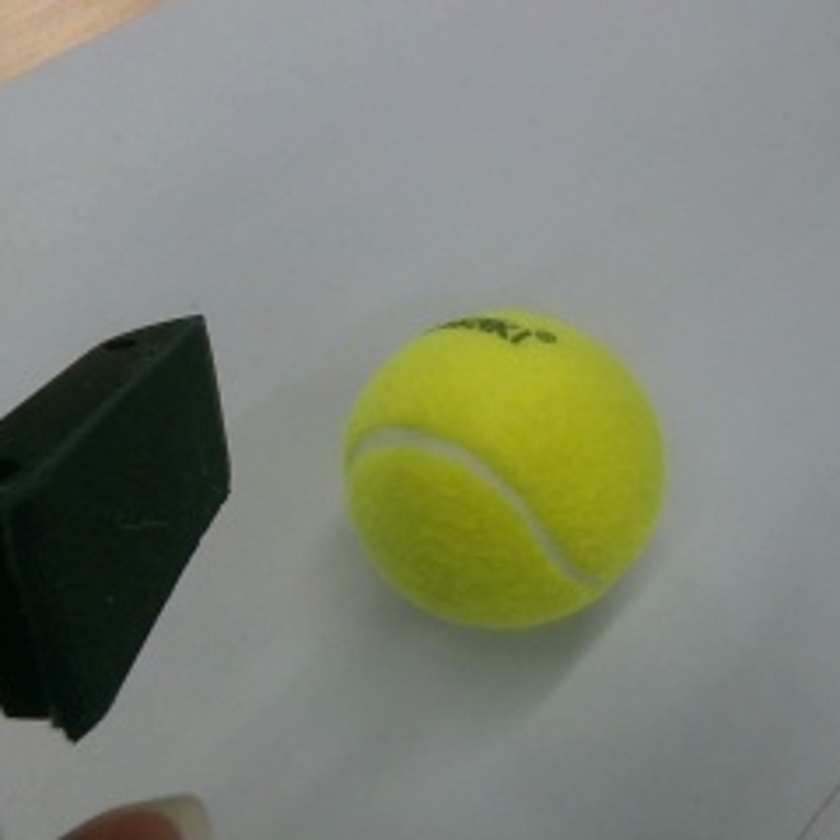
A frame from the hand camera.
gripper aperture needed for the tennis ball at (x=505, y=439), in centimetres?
About 6.1cm.
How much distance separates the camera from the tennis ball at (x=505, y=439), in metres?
It's roughly 0.132m from the lens.
